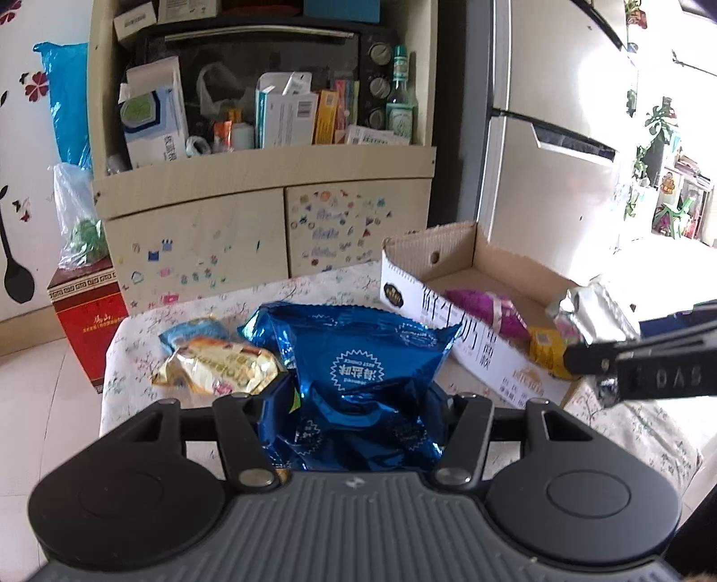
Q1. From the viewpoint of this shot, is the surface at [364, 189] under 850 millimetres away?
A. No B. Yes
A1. B. Yes

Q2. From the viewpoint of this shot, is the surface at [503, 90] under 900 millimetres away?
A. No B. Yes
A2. B. Yes

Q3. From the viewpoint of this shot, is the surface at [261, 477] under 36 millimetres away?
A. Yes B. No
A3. B. No

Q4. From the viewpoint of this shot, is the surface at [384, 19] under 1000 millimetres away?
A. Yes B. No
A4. A. Yes

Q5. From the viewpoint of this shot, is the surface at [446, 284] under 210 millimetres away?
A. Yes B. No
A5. B. No

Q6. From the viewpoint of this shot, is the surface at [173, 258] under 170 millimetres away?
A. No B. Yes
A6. A. No

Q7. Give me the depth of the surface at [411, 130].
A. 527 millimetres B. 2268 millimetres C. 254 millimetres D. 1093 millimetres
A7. A. 527 millimetres

